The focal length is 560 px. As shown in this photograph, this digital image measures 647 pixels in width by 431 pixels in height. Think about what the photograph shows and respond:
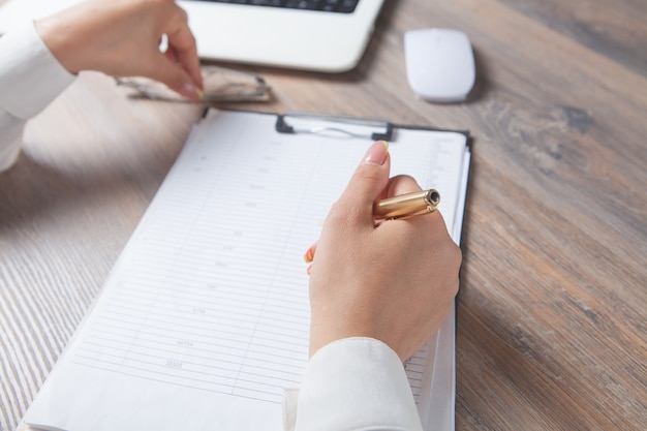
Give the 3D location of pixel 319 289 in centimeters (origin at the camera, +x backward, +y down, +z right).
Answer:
(-43, 6, 0)

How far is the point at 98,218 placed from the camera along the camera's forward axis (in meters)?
0.59

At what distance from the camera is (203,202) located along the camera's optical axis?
0.58m

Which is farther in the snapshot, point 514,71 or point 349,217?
point 514,71

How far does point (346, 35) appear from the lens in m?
0.74

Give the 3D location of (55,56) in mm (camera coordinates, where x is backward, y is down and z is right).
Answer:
(-624, -179, -301)

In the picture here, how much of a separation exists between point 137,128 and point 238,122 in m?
0.13

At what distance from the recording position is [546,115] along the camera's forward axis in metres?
0.65

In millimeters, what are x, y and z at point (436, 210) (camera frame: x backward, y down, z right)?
(-457, -4, 93)

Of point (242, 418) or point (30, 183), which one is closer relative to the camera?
point (242, 418)

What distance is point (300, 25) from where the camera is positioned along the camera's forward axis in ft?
2.49

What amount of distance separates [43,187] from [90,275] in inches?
6.1

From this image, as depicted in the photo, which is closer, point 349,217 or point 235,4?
point 349,217

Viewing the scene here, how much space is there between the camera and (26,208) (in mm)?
605

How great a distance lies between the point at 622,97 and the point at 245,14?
1.64 feet

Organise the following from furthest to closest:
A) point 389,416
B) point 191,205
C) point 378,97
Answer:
point 378,97, point 191,205, point 389,416

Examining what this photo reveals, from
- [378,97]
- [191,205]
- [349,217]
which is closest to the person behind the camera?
[349,217]

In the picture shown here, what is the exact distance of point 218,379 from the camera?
45 centimetres

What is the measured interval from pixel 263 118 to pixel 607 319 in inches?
16.7

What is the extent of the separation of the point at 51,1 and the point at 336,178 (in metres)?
0.55

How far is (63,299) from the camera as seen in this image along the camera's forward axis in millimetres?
523

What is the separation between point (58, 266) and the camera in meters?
0.55

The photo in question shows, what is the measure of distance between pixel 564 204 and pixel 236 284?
0.33 m
